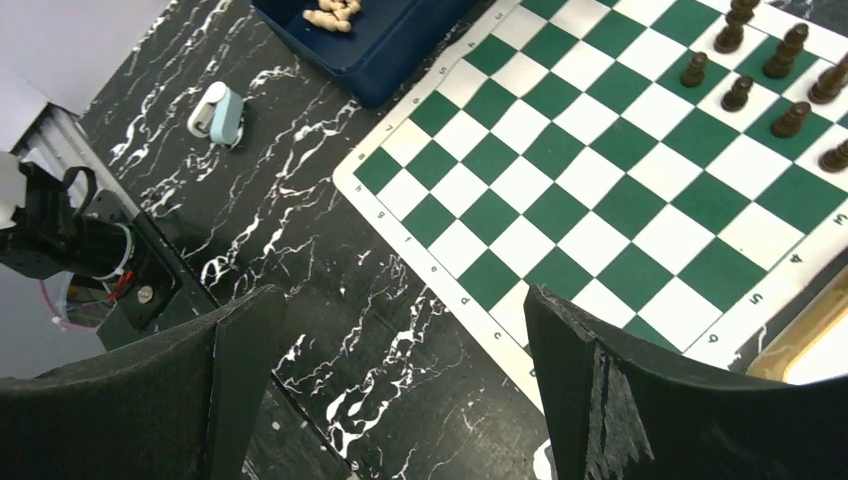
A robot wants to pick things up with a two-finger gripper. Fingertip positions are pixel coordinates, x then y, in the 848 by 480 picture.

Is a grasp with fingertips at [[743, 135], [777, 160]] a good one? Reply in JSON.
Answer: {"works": false, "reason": "misses"}

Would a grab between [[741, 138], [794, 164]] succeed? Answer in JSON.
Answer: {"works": false, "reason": "misses"}

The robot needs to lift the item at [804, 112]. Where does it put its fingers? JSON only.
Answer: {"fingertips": [[761, 114], [817, 137]]}

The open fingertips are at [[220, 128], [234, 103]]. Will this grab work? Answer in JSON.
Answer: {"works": false, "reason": "too_narrow"}

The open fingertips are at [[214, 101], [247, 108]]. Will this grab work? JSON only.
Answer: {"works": true}

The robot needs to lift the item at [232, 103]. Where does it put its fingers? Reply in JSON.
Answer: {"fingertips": [[204, 147], [246, 89]]}

